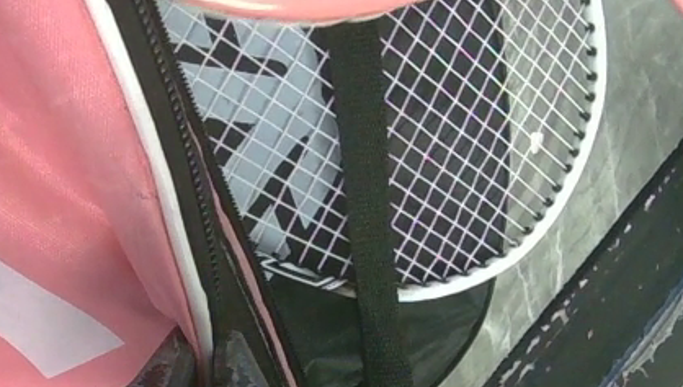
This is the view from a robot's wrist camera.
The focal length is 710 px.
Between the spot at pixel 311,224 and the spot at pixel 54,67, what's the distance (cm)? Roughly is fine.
Measured in 3D, the distance from the spot at pixel 311,224 to the spot at pixel 54,67 is 16 centimeters.

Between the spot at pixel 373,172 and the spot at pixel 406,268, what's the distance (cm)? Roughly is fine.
Measured in 3D, the distance from the spot at pixel 373,172 to the spot at pixel 406,268 is 5 centimeters.

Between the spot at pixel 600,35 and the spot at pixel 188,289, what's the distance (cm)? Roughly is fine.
Measured in 3D, the distance from the spot at pixel 600,35 to the spot at pixel 188,289 is 27 centimeters.

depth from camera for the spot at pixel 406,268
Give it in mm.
In camera coordinates, the spot at pixel 406,268 has a depth of 291 millimeters.

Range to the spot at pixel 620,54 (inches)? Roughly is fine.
From the viewpoint of this photo, the spot at pixel 620,54 is 15 inches away.

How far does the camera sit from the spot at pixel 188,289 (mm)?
The distance from the camera to the spot at pixel 188,289 is 123 millimeters.

